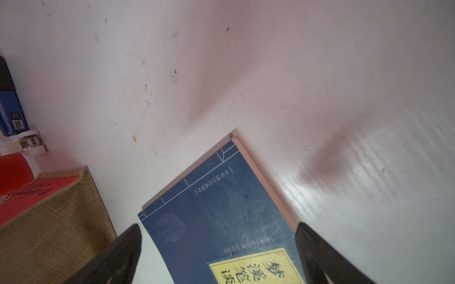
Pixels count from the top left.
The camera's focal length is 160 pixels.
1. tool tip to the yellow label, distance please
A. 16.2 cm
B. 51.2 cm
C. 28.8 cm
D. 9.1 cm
D. 9.1 cm
